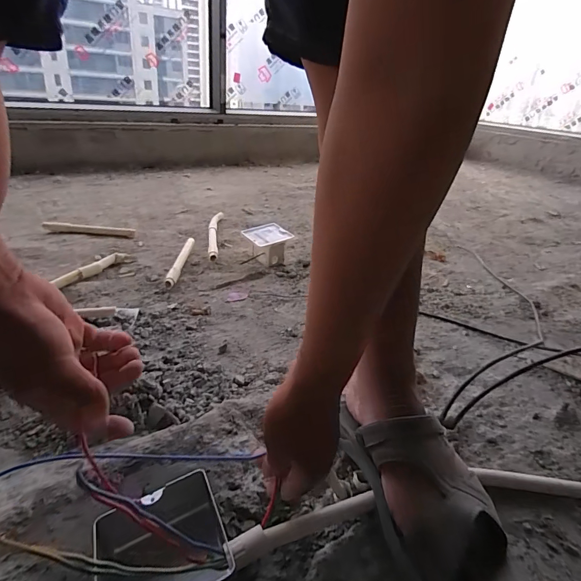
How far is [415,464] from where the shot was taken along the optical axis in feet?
1.282

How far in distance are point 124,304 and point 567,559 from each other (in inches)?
28.82

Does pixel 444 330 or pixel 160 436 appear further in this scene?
pixel 444 330

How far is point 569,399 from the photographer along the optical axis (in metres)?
0.570

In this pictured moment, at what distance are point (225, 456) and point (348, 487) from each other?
142mm

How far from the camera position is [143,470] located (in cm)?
42.5

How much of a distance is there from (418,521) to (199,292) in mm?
575

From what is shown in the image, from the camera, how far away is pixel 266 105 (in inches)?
81.99

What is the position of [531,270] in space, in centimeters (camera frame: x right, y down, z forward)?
(66.9, -6.0, 105.2)

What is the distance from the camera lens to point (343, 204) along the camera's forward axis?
0.789 feet

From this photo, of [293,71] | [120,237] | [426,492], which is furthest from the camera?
[293,71]

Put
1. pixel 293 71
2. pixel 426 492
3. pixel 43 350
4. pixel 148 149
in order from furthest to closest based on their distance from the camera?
pixel 293 71 → pixel 148 149 → pixel 426 492 → pixel 43 350

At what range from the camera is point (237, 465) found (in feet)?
1.455

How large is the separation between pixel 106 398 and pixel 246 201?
3.940 ft

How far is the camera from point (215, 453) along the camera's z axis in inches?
17.83

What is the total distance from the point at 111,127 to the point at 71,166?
0.270m

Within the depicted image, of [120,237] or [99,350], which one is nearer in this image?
[99,350]

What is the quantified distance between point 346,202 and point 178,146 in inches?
75.57

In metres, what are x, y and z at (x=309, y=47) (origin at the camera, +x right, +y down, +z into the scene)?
(0.017, -0.221, 0.322)

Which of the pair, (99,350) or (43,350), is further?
(99,350)

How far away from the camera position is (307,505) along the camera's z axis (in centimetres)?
42.3

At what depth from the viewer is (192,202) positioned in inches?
55.29

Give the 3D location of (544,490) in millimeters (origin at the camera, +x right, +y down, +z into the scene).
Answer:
(281, 220, 443)
